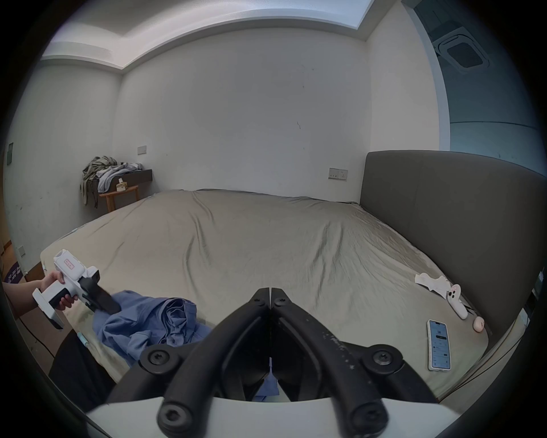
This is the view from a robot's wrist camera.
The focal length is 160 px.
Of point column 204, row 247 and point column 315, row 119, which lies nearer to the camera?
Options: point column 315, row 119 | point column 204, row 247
point column 204, row 247
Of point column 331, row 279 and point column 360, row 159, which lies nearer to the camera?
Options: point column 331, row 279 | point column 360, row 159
point column 331, row 279
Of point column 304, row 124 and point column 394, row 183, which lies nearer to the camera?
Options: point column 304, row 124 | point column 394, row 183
point column 394, row 183
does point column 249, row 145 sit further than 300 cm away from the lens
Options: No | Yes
No
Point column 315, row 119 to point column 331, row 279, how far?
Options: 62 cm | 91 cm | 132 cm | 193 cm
132 cm
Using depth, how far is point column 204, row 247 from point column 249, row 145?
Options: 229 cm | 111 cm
111 cm
